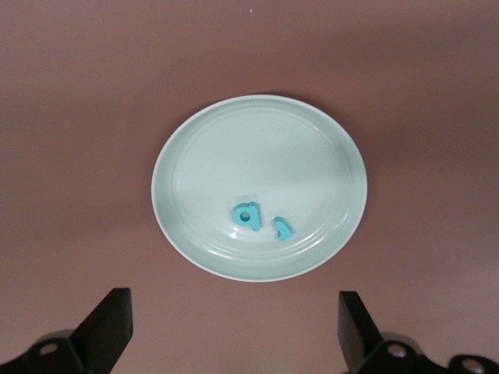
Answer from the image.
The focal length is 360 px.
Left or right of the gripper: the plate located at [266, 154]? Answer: right
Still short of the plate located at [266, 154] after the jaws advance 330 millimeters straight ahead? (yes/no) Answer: No
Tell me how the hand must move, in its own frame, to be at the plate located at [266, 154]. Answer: Right 17 millimeters, up 54 millimeters, forward 176 millimeters
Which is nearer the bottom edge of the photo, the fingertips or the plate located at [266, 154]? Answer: The fingertips
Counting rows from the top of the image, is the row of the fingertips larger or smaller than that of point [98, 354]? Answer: Smaller
